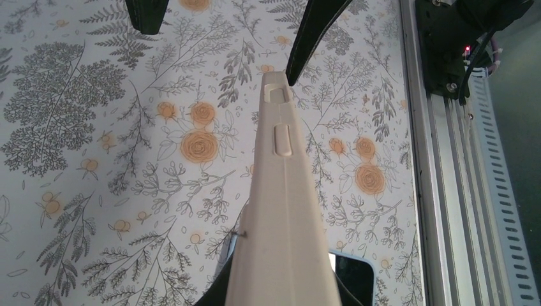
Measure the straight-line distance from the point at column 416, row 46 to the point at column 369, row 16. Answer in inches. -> roughly 3 inches
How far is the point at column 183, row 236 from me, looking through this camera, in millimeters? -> Depth: 263 millimeters.
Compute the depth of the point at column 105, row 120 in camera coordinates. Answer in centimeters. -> About 29 centimeters.
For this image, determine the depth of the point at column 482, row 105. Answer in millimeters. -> About 420 millimeters.
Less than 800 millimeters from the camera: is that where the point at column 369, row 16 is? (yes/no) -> yes
